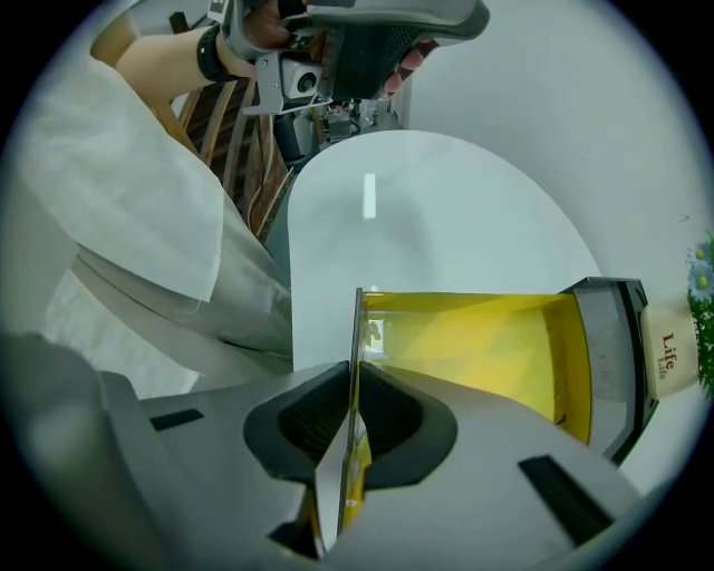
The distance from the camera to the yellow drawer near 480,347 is 0.141 m.
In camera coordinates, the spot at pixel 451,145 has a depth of 0.300 m.
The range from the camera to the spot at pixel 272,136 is 1.072 m.
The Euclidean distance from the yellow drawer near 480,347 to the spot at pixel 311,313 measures 0.175 m.
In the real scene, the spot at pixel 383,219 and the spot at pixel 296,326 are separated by 0.169 m, point to point.
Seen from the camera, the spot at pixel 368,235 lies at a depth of 0.204 m.
